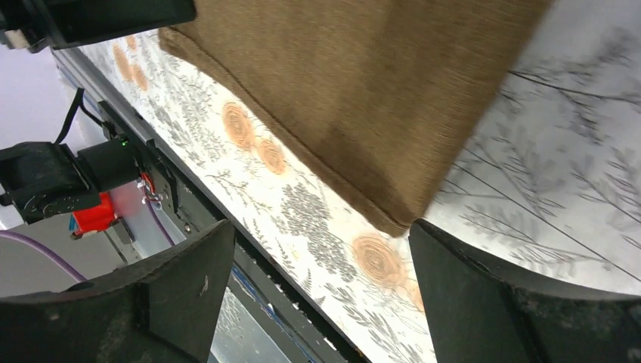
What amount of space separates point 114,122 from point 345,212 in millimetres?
409

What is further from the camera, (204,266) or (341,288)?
(341,288)

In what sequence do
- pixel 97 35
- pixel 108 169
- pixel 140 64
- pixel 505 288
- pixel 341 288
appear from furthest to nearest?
1. pixel 108 169
2. pixel 140 64
3. pixel 341 288
4. pixel 97 35
5. pixel 505 288

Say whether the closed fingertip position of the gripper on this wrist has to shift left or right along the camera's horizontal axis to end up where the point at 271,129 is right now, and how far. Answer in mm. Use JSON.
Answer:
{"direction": "left", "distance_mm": 33}

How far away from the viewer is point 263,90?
20.6 cm

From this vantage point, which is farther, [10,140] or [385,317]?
[10,140]

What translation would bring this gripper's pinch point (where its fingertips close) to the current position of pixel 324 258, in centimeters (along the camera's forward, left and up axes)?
(10.5, -0.2, -3.8)

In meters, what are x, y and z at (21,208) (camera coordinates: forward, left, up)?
(0.349, 0.326, -0.025)

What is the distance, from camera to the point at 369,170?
0.176 meters

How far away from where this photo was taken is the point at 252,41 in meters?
0.195

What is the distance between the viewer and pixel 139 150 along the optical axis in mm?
431

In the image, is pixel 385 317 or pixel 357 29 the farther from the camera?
pixel 385 317

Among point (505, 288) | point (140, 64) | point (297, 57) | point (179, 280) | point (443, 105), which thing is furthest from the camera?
point (140, 64)

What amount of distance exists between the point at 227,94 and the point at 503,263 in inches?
8.60

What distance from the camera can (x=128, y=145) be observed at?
43.7cm

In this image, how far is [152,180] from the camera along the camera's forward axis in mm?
451

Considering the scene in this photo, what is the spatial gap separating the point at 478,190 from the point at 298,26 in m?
0.118

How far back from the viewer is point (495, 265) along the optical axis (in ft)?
0.296

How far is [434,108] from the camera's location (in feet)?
0.447

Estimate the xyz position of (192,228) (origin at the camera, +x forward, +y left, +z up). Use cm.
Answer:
(43.5, 17.5, -5.8)

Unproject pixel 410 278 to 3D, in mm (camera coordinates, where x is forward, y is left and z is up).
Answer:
(199, -53, -57)

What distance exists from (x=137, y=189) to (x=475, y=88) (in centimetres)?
58.7

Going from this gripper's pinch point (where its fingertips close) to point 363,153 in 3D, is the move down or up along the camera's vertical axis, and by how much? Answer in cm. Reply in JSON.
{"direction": "up", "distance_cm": 3.5}

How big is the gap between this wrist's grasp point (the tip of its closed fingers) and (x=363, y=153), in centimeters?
4.8

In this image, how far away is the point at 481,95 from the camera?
0.404ft

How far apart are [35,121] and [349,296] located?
0.704 m

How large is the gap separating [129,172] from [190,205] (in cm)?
10.8
